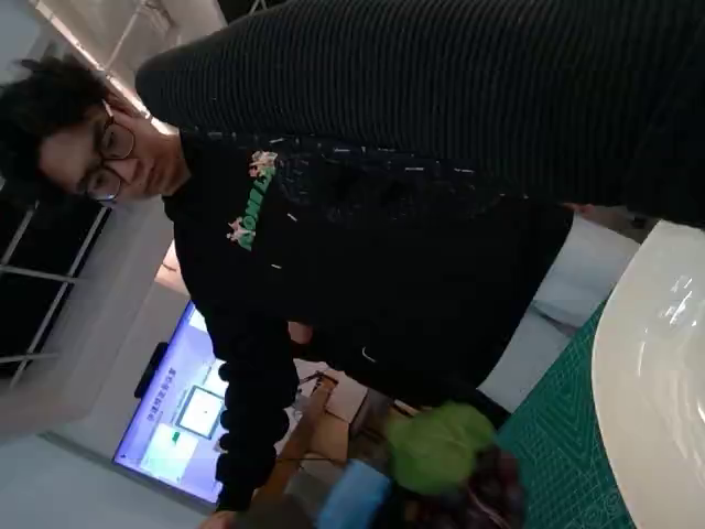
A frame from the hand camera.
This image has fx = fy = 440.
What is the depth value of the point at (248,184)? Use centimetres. 63.7 cm.
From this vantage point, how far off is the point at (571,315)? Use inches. 27.0 in.
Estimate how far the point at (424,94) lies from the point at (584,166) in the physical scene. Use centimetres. 2.4 cm.
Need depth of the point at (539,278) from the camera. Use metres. 0.661 m.
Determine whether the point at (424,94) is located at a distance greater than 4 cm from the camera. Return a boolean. True
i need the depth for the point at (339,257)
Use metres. 0.627 m.
